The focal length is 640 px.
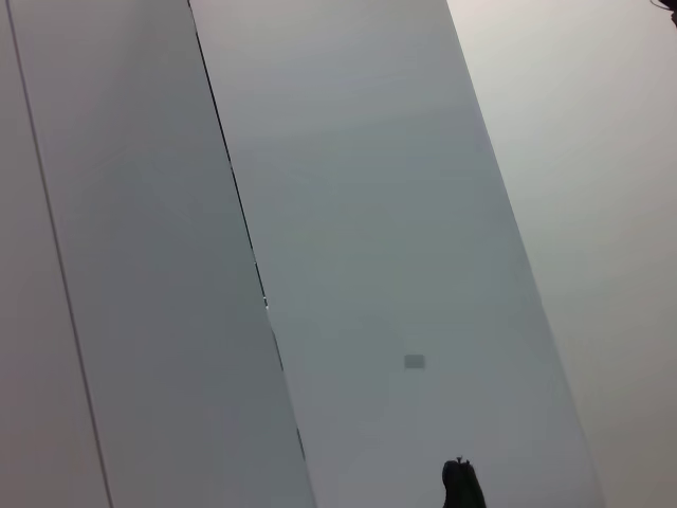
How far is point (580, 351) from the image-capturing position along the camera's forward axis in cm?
212.6

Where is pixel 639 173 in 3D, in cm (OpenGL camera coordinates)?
(98.3, 26.9, -207.9)

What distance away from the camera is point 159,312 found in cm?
72.9

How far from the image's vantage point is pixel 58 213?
624 millimetres

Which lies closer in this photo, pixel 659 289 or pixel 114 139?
pixel 114 139

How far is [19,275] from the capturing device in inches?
21.92

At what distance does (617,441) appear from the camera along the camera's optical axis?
6.872 ft

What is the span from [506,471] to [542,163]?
1.461 metres

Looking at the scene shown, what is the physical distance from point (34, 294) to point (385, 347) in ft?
1.720

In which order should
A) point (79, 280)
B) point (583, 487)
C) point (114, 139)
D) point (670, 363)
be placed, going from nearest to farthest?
point (79, 280)
point (114, 139)
point (583, 487)
point (670, 363)

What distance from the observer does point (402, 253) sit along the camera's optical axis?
0.965 m

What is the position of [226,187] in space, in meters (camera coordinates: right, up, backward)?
(-0.159, 0.106, -0.980)

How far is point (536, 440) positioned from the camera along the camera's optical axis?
912mm

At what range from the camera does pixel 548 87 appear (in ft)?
7.058

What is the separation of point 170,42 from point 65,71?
0.282 m

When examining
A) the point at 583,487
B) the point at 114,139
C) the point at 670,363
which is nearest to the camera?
the point at 114,139

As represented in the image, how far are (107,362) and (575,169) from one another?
1.855m

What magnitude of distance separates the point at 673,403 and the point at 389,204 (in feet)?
5.110

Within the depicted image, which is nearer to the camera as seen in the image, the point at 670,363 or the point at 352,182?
the point at 352,182

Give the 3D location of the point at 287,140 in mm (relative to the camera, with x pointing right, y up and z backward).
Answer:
(-69, 183, -1006)

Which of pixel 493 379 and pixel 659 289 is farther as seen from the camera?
pixel 659 289

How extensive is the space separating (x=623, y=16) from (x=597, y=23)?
82 mm

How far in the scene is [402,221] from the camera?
970 millimetres
